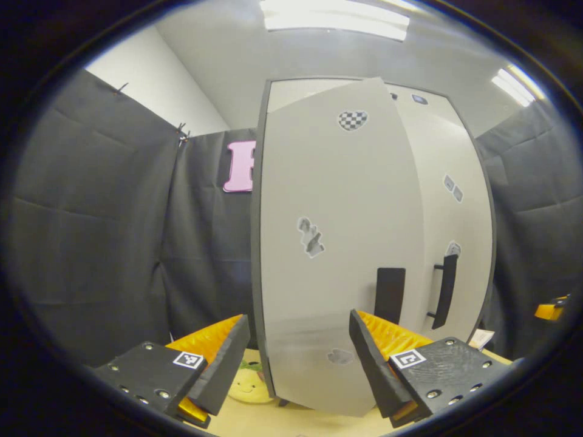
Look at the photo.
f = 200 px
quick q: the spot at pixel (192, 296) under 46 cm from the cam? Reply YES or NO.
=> NO
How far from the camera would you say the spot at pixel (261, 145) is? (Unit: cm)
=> I'd say 35.9 cm.
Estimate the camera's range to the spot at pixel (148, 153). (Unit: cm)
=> 75.8 cm, roughly.
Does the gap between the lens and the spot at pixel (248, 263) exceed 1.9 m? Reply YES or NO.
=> NO
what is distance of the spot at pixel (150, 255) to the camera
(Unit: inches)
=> That's 30.0 in.
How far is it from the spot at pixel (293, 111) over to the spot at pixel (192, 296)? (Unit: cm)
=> The distance is about 96.2 cm.
